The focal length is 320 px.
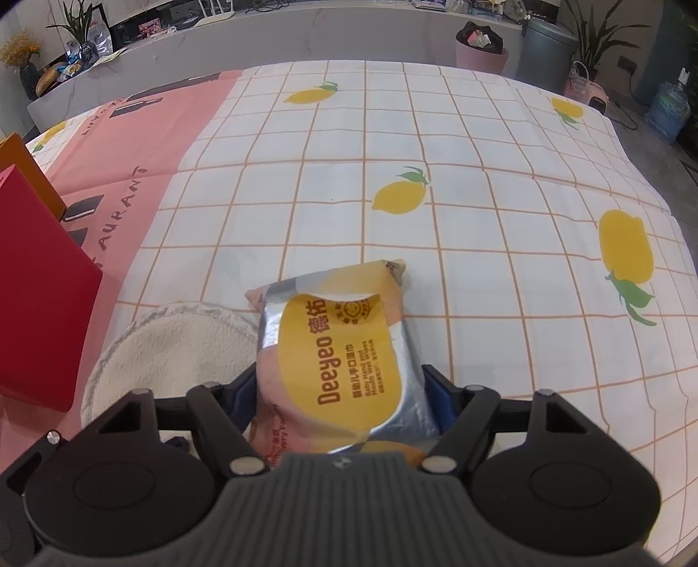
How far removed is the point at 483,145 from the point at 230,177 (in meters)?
0.22

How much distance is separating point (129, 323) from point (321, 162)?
18.2 cm

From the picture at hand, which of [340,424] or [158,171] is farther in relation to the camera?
[158,171]

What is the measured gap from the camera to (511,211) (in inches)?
8.26

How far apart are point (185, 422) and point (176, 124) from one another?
1.127ft

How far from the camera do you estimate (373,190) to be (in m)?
0.22

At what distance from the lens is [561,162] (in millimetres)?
241

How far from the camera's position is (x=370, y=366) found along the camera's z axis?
107mm

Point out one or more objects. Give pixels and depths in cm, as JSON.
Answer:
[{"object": "checked tabletop", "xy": [480, 218], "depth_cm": 20.7}]

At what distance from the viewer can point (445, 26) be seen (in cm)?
103.3

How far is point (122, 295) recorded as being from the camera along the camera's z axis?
7.40 inches

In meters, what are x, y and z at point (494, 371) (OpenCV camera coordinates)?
(0.079, 0.041, 0.156)

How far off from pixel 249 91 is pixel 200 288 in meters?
0.27

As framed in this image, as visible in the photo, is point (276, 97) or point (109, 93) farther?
point (109, 93)

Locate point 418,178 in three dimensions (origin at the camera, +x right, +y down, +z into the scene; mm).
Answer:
(55, -85, 227)

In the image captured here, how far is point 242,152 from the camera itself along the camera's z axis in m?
0.25

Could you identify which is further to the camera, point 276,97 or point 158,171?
point 276,97

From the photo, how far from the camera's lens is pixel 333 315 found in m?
0.12
